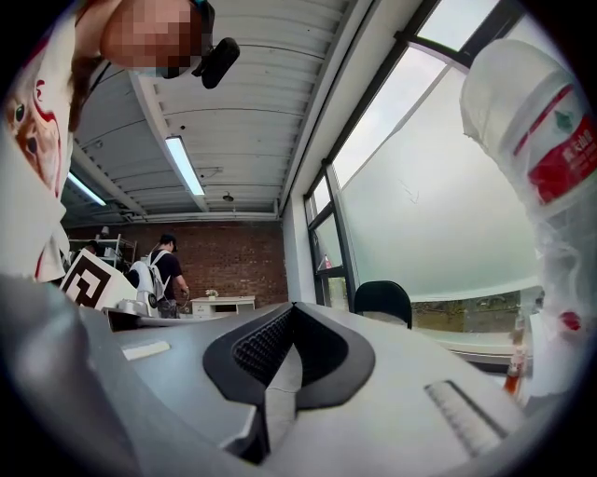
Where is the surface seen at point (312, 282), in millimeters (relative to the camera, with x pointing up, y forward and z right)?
(-747, 2103, 232)

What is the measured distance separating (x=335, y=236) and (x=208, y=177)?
2.287 metres

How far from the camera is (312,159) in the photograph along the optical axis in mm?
1757

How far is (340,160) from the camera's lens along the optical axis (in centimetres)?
156.5

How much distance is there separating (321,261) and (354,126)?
72.82 inches

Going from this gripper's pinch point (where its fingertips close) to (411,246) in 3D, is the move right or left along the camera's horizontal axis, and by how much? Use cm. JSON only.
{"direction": "right", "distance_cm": 76.1}

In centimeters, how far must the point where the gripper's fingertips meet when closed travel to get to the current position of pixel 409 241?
102.6

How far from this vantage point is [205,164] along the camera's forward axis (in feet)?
6.018

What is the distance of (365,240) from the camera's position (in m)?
1.226

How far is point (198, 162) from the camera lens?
5.791 feet

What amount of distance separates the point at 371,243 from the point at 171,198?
143.38 inches

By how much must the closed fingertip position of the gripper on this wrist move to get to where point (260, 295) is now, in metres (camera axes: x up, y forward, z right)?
(-1.243, 2.685, -0.754)

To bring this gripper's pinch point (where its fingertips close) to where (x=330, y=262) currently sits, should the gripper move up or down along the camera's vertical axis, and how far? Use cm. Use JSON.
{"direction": "down", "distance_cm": 36.3}

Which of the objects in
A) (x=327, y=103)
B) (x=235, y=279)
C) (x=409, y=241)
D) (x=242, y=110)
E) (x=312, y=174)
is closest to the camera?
(x=409, y=241)

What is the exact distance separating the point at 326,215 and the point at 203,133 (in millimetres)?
1933

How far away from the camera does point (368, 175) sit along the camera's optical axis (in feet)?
3.709

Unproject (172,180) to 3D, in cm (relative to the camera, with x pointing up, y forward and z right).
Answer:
(95.8, 193.4, -220.8)

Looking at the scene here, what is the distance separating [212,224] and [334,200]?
2742mm

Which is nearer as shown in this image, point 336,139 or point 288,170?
point 336,139

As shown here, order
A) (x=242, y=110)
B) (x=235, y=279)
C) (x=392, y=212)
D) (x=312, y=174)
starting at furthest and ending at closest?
(x=235, y=279) → (x=312, y=174) → (x=242, y=110) → (x=392, y=212)

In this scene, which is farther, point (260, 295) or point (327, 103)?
point (260, 295)

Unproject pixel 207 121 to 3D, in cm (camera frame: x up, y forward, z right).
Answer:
(132.0, 122.6, -104.3)

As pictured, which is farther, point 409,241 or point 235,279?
point 235,279

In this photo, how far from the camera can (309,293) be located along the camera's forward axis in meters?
2.042

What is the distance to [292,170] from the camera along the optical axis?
2071 millimetres

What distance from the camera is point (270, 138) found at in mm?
1640

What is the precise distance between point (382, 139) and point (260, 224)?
2.859m
